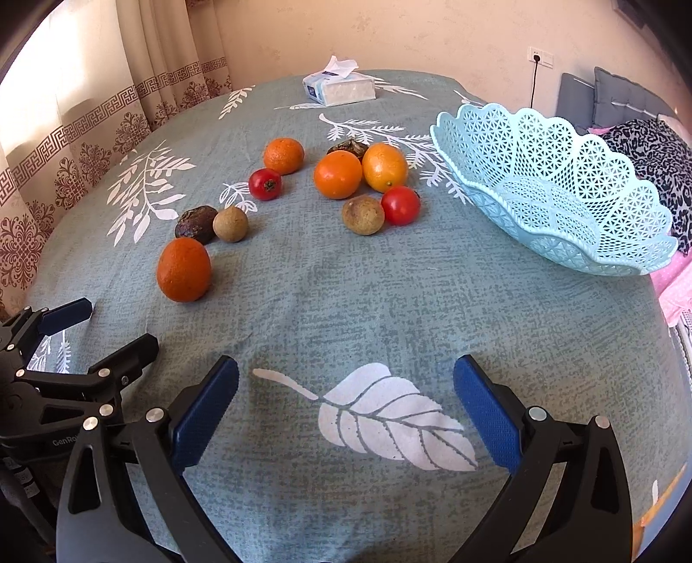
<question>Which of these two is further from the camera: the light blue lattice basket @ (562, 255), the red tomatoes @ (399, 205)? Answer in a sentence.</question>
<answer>It's the red tomatoes.</answer>
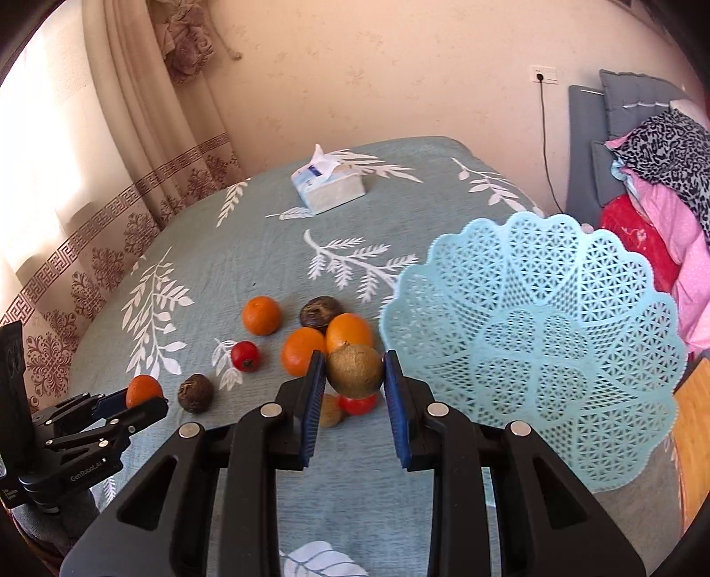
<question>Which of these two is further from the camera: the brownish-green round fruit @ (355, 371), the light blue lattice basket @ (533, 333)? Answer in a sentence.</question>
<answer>It's the light blue lattice basket.</answer>
